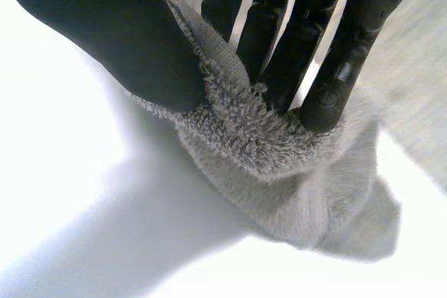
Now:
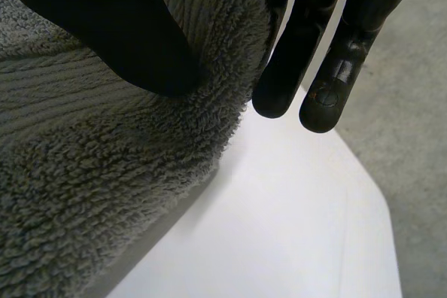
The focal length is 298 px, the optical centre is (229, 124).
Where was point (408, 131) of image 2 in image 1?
out of view
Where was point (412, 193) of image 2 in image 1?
out of view
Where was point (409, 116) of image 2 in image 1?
out of view
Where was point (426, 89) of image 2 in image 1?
out of view
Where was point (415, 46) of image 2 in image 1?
out of view
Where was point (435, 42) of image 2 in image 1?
out of view
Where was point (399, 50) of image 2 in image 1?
out of view
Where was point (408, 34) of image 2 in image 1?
out of view
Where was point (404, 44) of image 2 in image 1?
out of view
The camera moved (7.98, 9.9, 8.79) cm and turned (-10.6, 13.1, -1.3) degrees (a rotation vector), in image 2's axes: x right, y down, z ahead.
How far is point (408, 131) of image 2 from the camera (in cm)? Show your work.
In image 1: out of view, so can't triangulate
Depth ≈ 55.3 cm
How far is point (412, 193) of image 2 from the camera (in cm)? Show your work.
In image 1: out of view, so can't triangulate
Depth ≈ 60.2 cm
